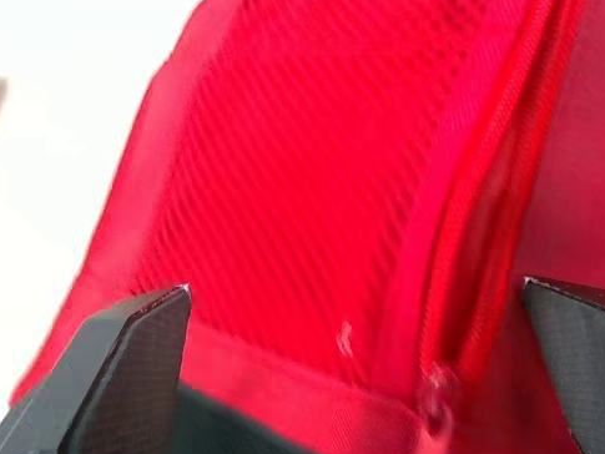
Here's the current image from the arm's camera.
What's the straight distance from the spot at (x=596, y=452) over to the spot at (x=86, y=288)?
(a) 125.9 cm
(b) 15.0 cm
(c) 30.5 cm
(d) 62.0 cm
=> b
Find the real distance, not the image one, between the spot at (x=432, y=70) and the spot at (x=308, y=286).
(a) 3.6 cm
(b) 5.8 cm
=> b
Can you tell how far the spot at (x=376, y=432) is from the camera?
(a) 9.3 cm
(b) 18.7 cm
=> a
